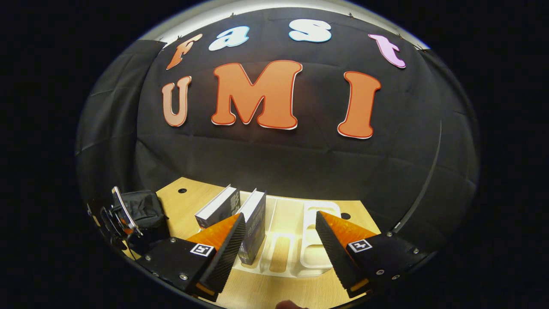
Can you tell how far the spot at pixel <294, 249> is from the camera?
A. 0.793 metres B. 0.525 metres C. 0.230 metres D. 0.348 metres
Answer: D. 0.348 metres
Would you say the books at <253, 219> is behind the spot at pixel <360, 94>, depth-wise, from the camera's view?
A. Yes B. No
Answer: B. No
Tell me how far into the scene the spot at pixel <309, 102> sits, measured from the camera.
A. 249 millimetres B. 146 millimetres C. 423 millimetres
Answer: C. 423 millimetres
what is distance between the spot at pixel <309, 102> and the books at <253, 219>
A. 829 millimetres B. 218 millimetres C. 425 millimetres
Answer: C. 425 millimetres
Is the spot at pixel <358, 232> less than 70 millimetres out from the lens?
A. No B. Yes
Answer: A. No
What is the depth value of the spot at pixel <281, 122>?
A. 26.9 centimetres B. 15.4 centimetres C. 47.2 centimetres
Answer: C. 47.2 centimetres
